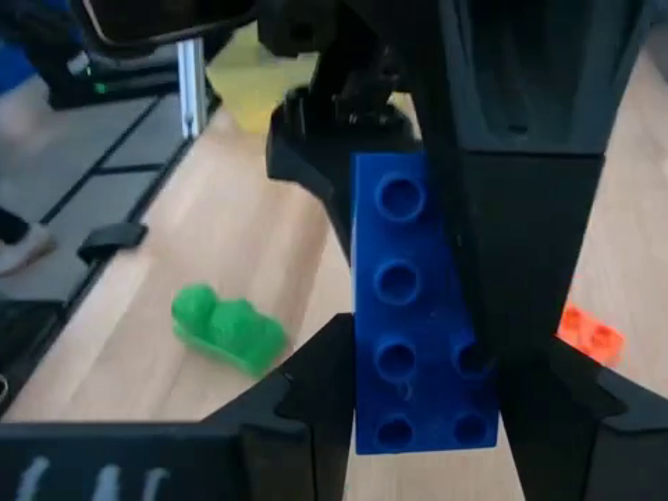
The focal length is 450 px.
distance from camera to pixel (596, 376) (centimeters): 6.7
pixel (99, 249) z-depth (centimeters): 38.7
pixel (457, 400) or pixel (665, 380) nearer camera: pixel (457, 400)
